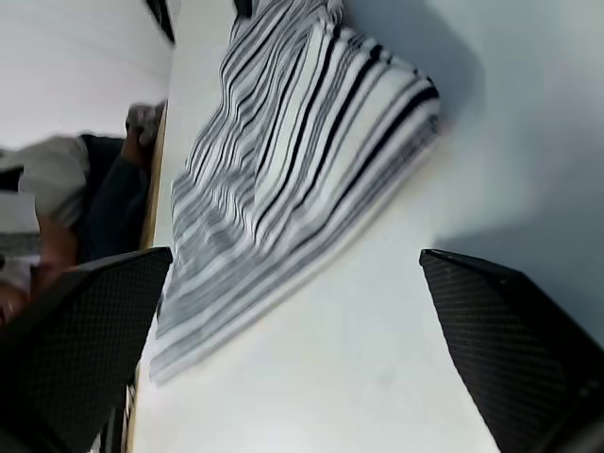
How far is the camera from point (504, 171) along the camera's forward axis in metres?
0.088

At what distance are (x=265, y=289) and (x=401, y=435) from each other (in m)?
0.098

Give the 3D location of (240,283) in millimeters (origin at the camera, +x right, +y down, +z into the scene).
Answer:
(-42, 27, 189)

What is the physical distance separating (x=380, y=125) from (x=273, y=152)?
2.68 inches

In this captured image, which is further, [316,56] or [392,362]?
[316,56]

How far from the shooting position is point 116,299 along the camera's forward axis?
0.068m

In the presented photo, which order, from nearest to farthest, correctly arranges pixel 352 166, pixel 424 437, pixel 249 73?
pixel 424 437 < pixel 352 166 < pixel 249 73

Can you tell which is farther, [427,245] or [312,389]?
[312,389]

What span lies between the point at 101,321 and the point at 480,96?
0.420ft

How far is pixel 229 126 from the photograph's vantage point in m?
0.249

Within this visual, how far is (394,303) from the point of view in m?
0.110

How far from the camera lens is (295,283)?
151mm

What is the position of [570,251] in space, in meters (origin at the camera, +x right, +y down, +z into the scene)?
(0.070, 0.002, 0.075)

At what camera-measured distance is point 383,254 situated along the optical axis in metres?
0.115

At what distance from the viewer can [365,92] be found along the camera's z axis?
0.370 feet

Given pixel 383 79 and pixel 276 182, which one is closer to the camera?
pixel 383 79

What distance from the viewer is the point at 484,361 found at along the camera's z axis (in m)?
0.065

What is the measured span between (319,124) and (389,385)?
4.41 inches

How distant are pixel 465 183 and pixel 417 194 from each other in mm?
16

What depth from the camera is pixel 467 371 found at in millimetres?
72

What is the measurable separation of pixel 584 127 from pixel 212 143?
0.269 meters

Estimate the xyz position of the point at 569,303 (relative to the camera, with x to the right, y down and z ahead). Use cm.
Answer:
(7.0, 1.6, 7.4)

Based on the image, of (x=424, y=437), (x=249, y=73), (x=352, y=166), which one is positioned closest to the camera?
(x=424, y=437)
